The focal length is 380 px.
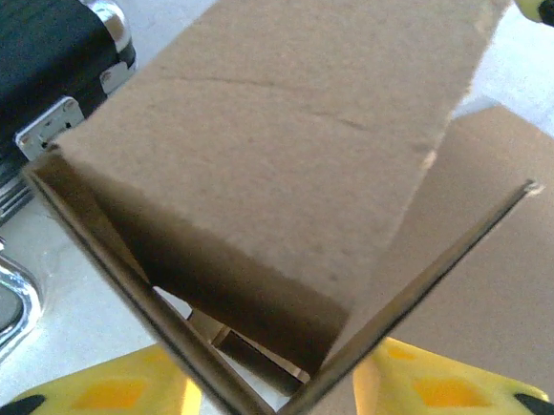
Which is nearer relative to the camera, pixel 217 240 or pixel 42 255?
pixel 217 240

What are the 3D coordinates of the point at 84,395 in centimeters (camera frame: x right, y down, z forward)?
(-3.6, 3.5, 6.8)

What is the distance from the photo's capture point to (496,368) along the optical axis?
18.7 cm

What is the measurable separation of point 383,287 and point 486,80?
0.175 metres

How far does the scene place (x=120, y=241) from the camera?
0.084m

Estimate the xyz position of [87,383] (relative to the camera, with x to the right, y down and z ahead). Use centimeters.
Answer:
(-3.6, 3.3, 6.9)

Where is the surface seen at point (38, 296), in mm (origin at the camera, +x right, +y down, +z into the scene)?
(-99, 37, 152)

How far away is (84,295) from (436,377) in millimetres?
147

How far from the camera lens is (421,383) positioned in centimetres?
6.7

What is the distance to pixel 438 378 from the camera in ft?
0.228

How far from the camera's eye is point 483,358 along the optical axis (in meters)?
0.188

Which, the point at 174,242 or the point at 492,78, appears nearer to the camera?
the point at 174,242

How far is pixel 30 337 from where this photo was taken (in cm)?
15.2

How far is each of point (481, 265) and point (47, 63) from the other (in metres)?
0.225

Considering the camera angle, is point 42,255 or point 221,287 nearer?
point 221,287

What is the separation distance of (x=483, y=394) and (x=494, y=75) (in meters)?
0.266

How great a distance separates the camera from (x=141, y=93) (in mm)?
79

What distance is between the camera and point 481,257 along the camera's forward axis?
210 millimetres

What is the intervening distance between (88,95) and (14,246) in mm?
76

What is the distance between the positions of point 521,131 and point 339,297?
25.6cm

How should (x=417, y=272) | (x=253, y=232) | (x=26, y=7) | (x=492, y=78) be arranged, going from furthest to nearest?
1. (x=492, y=78)
2. (x=417, y=272)
3. (x=26, y=7)
4. (x=253, y=232)

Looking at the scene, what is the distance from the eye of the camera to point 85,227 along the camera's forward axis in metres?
0.078

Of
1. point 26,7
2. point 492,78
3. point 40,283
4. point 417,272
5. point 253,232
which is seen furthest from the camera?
point 492,78
